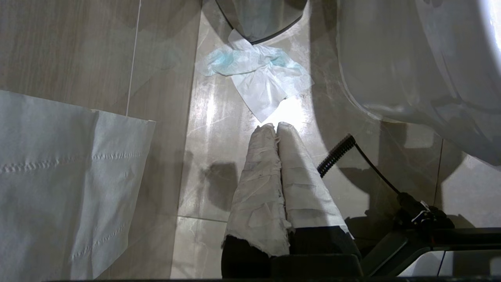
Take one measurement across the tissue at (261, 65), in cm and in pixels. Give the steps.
True size ≈ 13.9 cm
Endpoints: (239, 93), (276, 48)
Apparent size = √((276 − 239)² + (93 − 48)²) = 58 px
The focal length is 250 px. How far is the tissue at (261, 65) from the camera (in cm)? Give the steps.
Depth = focal length × true size ÷ apparent size = 250 × 13.9 ÷ 58 = 59.9 cm
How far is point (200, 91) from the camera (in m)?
0.612
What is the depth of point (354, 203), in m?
0.615
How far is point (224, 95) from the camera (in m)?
0.612
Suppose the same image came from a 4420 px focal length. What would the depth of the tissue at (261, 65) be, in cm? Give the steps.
Depth = focal length × true size ÷ apparent size = 4420 × 13.9 ÷ 58 = 1059.3 cm
